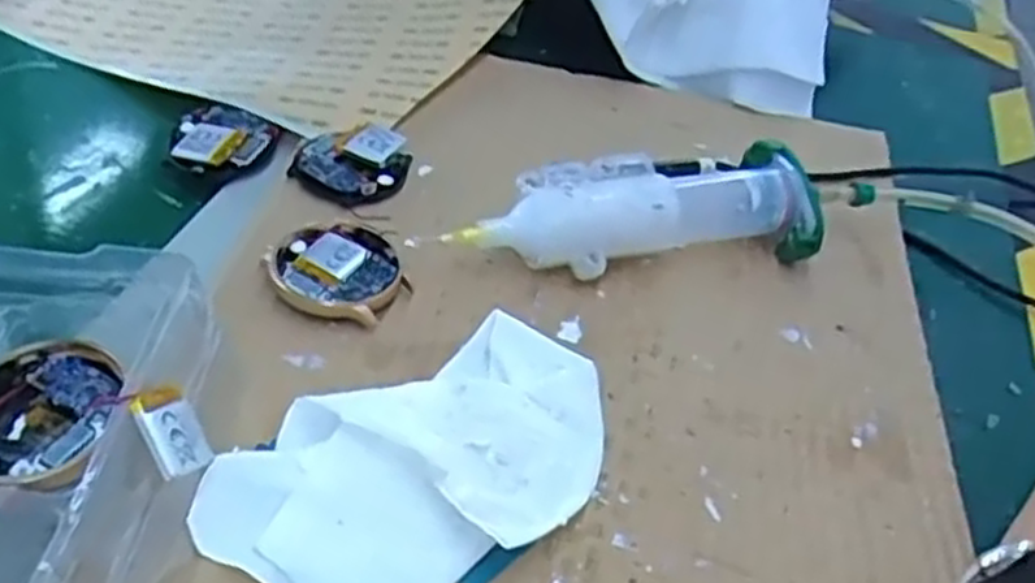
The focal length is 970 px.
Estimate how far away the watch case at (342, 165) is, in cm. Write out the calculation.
Edges: (287, 172), (404, 143)
True size ≈ 4.8 cm
Size in the image = √((404 − 287)² + (172 − 143)²) = 121 px
Distance = focal length × true size / size in the image = 970 × 4.8 / 121 = 38.5 cm
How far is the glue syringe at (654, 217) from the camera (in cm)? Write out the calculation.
Edges: (439, 237), (820, 205)
True size ≈ 14.3 cm
Size in the image = √((820 − 439)² + (237 − 205)²) = 382 px
Distance = focal length × true size / size in the image = 970 × 14.3 / 382 = 36.3 cm
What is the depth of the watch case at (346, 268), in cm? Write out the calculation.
Edges: (267, 276), (406, 276)
True size ≈ 4.7 cm
Size in the image = 406 − 267 = 139 px
Distance = focal length × true size / size in the image = 970 × 4.7 / 139 = 32.8 cm
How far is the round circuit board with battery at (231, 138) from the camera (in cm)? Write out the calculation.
Edges: (177, 123), (271, 154)
True size ≈ 4.0 cm
Size in the image = √((271 − 177)² + (154 − 123)²) = 99 px
Distance = focal length × true size / size in the image = 970 × 4.0 / 99 = 39.2 cm
